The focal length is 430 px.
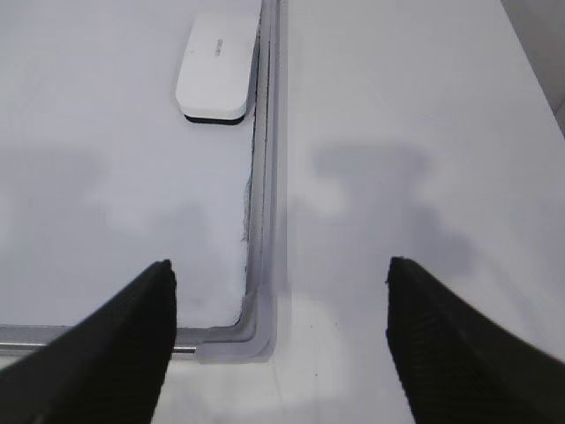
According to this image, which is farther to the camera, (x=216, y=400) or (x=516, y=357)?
(x=216, y=400)

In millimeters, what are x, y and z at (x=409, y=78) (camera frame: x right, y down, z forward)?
(126, -119, 441)

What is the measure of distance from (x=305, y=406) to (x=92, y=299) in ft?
0.526

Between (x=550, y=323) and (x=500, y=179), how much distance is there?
4.88 inches

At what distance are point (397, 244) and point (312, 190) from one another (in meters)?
0.082

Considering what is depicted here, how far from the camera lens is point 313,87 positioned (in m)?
0.431

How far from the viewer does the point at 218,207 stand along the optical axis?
13.51 inches

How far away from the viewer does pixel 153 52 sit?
0.439m

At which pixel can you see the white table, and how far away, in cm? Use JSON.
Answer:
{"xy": [415, 132], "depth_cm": 40.2}

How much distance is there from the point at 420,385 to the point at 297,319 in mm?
213

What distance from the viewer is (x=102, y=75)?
42.0 cm

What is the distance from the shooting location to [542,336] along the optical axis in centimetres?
30.3

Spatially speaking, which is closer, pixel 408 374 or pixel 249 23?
pixel 408 374

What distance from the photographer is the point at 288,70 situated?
443 mm

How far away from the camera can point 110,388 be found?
0.261 ft

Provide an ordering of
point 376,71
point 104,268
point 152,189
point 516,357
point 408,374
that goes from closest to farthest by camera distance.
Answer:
1. point 516,357
2. point 408,374
3. point 104,268
4. point 152,189
5. point 376,71

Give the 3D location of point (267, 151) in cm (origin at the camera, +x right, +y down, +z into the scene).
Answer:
(-1.5, -3.8, 37.6)

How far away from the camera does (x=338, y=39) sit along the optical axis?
18.54 inches
